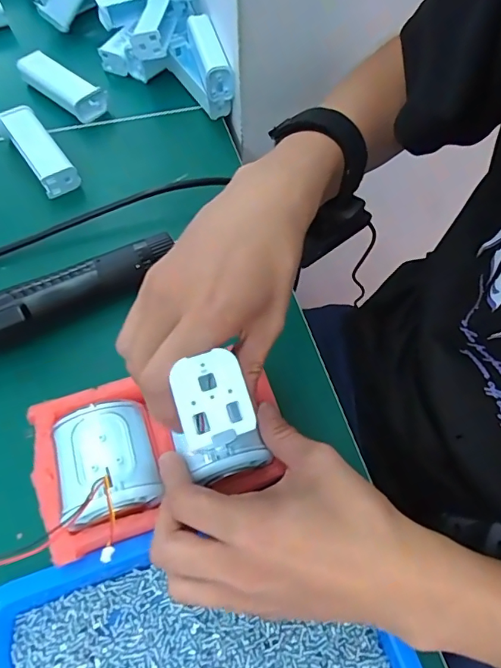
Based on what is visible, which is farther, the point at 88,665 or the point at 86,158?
the point at 86,158

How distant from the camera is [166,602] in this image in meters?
0.285

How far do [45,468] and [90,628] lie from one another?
0.091 meters

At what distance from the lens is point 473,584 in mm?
210

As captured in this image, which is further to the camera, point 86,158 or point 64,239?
point 86,158

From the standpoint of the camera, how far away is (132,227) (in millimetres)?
435

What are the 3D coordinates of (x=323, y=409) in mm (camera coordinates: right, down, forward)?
(53, 54, 345)

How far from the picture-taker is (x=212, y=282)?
0.698 ft

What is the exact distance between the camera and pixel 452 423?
0.331 metres

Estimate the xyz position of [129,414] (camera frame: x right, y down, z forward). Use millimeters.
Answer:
(-69, 45, 281)

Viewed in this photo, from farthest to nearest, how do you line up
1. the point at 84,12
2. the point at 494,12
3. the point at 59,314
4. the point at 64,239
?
the point at 84,12 → the point at 64,239 → the point at 59,314 → the point at 494,12

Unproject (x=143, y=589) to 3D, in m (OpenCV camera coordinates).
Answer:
(-0.062, 0.147, 0.288)

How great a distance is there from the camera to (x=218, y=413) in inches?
6.86

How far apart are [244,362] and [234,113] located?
1.105 ft

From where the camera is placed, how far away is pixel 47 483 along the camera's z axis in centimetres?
28.1

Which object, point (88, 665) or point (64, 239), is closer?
point (88, 665)

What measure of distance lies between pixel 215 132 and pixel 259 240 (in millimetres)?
359

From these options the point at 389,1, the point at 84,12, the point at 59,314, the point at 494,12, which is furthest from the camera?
the point at 84,12

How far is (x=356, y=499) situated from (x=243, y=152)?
1.301 feet

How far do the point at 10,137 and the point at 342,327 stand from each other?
38.3 cm

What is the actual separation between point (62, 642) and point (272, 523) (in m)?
0.150

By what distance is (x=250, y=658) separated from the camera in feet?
0.879

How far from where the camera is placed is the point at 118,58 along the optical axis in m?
0.513
